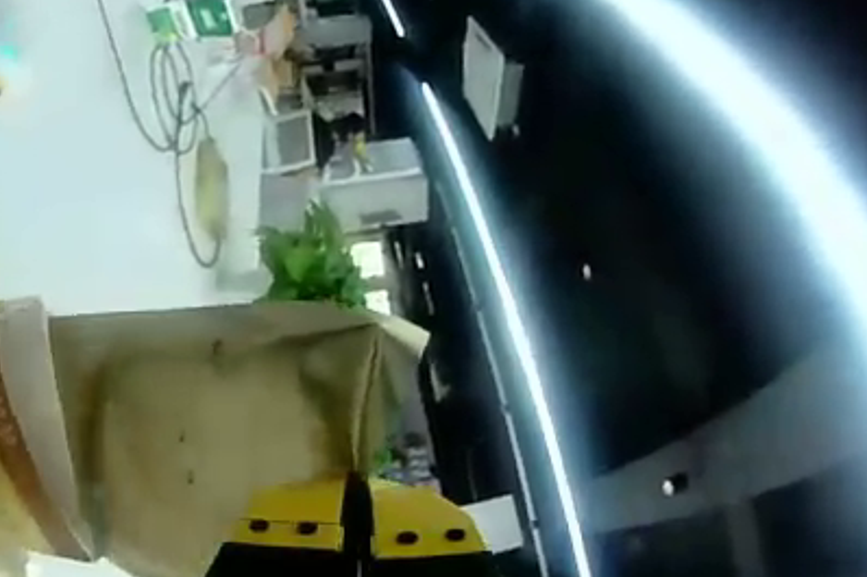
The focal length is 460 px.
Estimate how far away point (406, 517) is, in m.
0.086
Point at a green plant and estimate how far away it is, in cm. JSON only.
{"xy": [312, 264], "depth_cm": 83.9}
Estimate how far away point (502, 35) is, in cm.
357.3
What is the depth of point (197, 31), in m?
0.667
